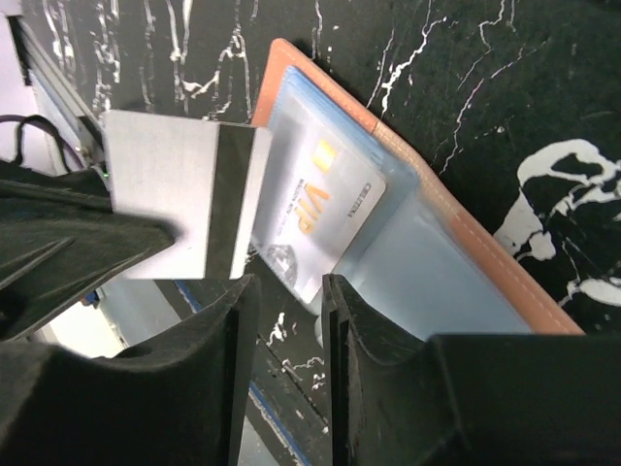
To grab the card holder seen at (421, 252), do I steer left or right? Hmm, right.
